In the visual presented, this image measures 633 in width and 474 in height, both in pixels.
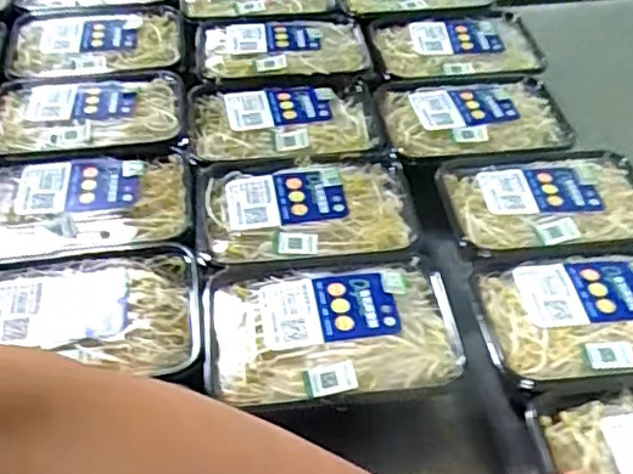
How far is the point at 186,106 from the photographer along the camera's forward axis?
765 mm

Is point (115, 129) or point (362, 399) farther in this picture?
point (115, 129)

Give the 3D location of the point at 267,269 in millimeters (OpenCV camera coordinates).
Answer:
(-40, 26, 564)

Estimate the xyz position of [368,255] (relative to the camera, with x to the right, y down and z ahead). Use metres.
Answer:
(0.043, 0.016, 0.568)

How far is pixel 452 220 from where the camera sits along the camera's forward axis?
2.243 feet

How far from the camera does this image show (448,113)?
2.339 ft

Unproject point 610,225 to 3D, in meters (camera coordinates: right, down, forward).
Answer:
(0.256, -0.010, 0.596)

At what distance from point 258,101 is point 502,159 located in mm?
266

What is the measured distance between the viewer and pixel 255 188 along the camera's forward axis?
24.86 inches

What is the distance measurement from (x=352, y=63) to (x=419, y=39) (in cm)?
10.8

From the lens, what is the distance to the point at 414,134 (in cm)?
69.6

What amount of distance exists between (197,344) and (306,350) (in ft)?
0.279

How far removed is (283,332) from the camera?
0.513 metres

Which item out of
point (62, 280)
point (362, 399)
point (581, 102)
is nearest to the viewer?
point (362, 399)

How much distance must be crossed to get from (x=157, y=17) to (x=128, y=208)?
43.1cm

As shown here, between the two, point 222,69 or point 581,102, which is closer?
point 222,69

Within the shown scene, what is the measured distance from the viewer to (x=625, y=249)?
22.65 inches

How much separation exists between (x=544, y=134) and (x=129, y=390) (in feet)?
1.753

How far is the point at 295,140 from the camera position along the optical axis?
0.695 meters

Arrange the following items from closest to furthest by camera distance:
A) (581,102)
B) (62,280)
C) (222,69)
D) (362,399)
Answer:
(362,399), (62,280), (222,69), (581,102)

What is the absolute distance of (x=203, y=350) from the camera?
20.33 inches

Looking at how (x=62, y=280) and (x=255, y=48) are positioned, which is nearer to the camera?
(x=62, y=280)

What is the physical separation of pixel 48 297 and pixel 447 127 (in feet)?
1.348
